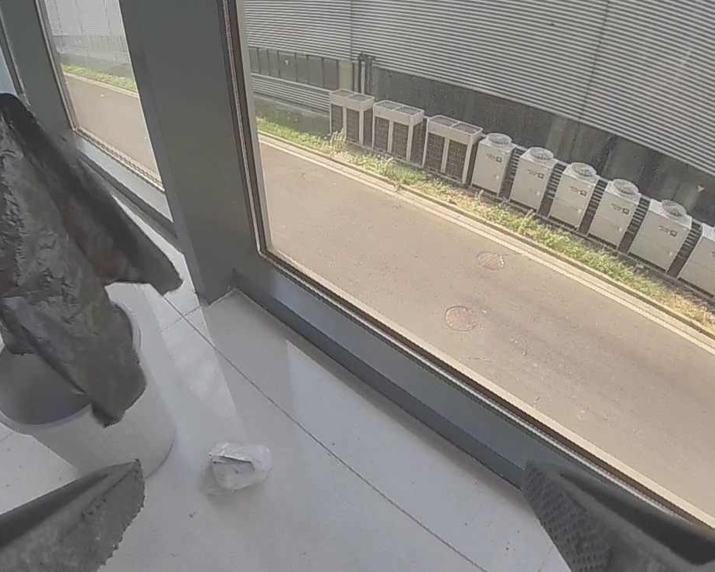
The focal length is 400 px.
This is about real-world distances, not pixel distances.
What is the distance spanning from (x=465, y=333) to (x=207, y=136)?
0.527 meters

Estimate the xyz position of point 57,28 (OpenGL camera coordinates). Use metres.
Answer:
(-1.094, 0.948, -1.075)

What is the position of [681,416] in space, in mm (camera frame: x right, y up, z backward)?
(404, -164, -412)

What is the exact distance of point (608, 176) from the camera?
358mm

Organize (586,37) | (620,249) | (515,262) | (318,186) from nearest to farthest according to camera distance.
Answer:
(586,37) → (620,249) → (515,262) → (318,186)

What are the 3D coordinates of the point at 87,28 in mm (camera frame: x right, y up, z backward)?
(-815, 784, -925)

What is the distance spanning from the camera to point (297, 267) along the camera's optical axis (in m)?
0.794

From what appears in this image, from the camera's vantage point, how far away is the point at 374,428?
2.027 ft

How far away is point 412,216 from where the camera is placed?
1.812 ft

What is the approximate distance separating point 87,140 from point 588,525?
1806 mm

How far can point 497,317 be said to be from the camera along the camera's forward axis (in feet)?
1.777

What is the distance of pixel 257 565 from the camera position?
46.5 cm

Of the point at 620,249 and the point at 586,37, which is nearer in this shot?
the point at 586,37

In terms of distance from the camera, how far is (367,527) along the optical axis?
0.509 meters

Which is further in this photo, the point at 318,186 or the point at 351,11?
the point at 318,186

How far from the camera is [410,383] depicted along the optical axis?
2.024 feet

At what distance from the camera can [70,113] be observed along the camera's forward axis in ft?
4.601

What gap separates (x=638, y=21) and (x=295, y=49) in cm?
42.9

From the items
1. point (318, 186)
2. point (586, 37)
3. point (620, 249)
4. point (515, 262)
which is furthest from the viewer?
point (318, 186)

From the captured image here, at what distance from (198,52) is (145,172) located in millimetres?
709

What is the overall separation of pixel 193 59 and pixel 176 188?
215 mm

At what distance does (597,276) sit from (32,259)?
0.547 meters
